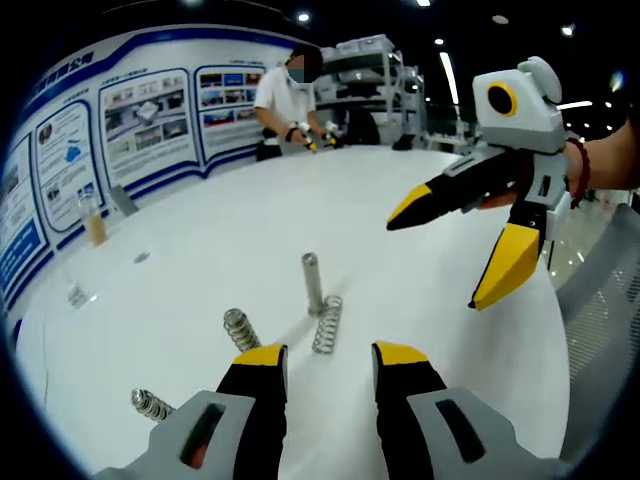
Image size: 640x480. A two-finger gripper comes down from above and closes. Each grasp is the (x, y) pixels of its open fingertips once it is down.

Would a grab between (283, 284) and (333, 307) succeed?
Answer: Yes

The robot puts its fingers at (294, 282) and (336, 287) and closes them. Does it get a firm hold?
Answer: Yes

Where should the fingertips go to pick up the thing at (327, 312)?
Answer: [[297, 290], [328, 292]]

